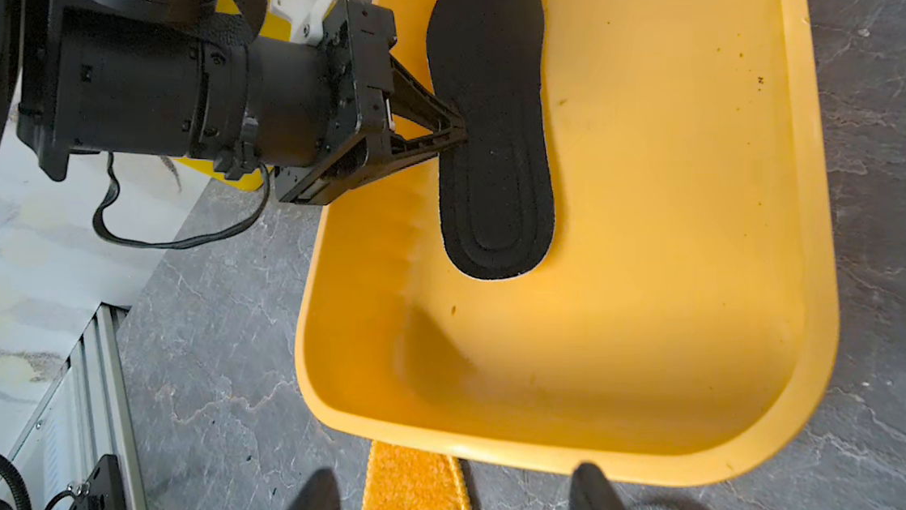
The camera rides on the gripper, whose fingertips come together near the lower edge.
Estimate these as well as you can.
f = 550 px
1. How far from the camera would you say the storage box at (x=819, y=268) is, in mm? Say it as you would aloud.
one hundred fifty-nine millimetres
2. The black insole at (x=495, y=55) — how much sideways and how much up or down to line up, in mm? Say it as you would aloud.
right by thirty-one millimetres; up by two millimetres
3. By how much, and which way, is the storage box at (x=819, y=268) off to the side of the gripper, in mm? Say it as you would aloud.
right by one hundred eight millimetres
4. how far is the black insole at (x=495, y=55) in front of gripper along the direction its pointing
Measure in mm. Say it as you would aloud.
two hundred ninety-five millimetres
